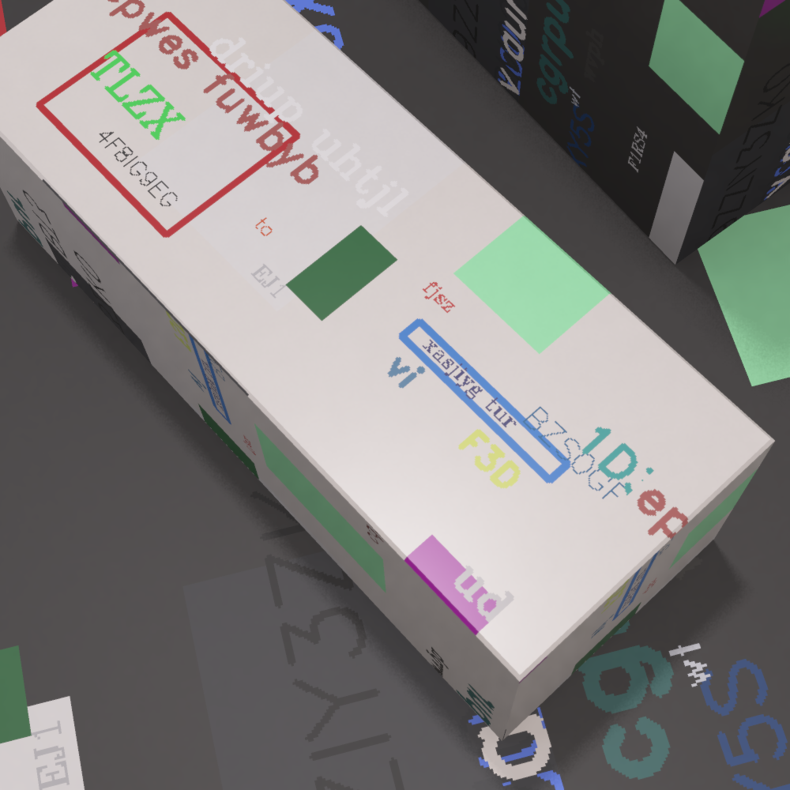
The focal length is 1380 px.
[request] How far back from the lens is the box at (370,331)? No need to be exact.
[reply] 29 cm
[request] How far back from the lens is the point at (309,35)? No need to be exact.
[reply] 32 cm
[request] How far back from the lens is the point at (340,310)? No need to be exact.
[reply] 29 cm
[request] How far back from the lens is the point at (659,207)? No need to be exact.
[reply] 36 cm
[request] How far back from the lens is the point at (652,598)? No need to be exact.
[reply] 34 cm
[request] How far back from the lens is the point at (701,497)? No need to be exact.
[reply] 28 cm
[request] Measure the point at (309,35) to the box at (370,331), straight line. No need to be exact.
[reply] 8 cm
